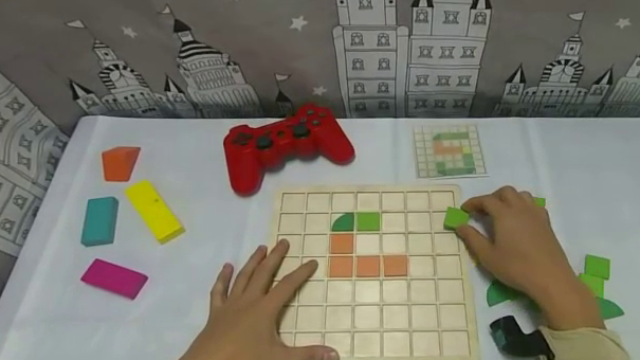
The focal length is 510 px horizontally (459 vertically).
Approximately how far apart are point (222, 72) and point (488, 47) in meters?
0.336

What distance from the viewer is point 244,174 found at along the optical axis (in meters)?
0.612

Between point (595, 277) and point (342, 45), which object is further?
point (342, 45)

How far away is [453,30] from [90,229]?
494 millimetres

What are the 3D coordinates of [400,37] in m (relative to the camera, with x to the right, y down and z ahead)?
(0.099, -0.197, 0.615)

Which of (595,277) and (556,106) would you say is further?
(556,106)

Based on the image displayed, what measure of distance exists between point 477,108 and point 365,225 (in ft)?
0.917

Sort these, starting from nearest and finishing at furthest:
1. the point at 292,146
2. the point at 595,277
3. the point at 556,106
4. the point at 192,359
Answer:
1. the point at 192,359
2. the point at 595,277
3. the point at 292,146
4. the point at 556,106

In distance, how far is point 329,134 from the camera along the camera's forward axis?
2.062ft

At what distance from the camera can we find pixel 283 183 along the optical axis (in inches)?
24.79

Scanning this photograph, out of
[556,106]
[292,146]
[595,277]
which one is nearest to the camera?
[595,277]

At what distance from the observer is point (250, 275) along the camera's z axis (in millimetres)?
548

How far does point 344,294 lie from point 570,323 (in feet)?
0.735

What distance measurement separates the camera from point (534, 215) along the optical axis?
509 millimetres

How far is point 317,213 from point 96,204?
0.840ft

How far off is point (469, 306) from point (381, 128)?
27.7 centimetres

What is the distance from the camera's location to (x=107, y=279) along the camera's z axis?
57.7cm

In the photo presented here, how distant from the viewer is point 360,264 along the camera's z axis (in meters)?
0.562

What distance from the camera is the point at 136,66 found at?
2.160 feet

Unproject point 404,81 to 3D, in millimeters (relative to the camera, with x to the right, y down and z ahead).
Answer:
(114, -148, 673)

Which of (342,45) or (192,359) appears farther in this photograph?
(342,45)

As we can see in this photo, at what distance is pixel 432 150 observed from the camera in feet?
2.103

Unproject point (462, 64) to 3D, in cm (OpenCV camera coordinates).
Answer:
(18.7, -16.9, 64.6)
